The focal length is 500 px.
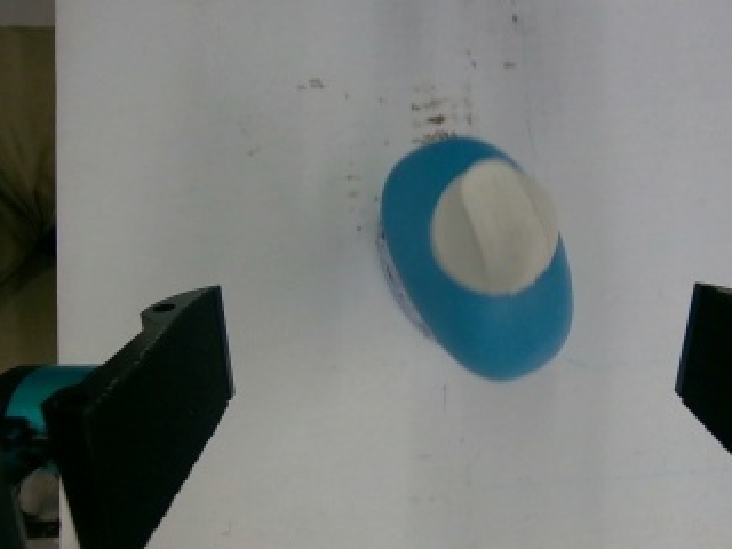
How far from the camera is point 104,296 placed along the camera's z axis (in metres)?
0.316

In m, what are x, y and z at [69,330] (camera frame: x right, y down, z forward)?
(-0.180, 0.034, 0.316)

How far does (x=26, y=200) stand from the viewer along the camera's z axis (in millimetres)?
475

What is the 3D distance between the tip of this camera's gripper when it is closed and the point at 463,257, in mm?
18

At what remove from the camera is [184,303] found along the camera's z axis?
3.44 inches

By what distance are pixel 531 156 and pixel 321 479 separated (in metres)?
0.243

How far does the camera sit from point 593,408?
30.7 centimetres

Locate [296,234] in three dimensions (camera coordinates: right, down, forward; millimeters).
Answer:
(-43, -25, 315)

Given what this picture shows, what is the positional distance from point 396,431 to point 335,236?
0.127 m

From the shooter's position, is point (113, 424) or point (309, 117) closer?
point (113, 424)

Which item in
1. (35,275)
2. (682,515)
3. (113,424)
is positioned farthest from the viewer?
(35,275)

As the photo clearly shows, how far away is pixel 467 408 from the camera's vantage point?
1.012 ft

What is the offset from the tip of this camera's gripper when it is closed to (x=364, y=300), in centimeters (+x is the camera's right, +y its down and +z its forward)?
(-1.7, 1.0, 20.1)

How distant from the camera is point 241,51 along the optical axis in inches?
12.60

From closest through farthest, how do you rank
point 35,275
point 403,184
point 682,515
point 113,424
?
1. point 113,424
2. point 403,184
3. point 682,515
4. point 35,275

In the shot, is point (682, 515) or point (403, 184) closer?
point (403, 184)

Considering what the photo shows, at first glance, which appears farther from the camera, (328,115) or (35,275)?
(35,275)

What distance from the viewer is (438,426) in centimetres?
30.8

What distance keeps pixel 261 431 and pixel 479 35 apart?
0.941 feet

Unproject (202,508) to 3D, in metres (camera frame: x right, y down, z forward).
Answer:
(-0.099, 0.143, 0.309)

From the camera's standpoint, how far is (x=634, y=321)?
30.8cm

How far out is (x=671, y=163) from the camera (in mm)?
311

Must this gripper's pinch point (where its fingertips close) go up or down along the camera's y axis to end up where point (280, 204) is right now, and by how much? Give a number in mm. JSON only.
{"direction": "up", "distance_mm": 50}

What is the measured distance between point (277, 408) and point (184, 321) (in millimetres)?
240

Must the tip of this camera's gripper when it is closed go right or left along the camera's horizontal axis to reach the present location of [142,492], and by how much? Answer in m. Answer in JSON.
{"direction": "left", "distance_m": 0.048}

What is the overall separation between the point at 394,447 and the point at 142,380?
25.8cm

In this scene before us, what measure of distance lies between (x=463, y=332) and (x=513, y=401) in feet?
0.597
